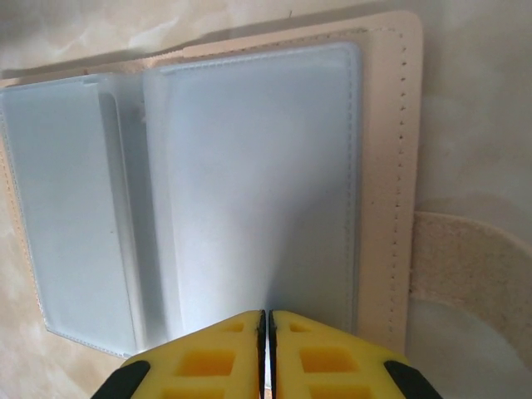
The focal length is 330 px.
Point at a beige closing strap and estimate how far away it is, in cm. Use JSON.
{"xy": [470, 258], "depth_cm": 7.3}
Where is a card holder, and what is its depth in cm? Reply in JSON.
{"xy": [249, 166], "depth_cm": 8.5}
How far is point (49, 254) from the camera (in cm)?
12.7
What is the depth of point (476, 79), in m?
0.065
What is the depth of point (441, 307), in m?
0.077
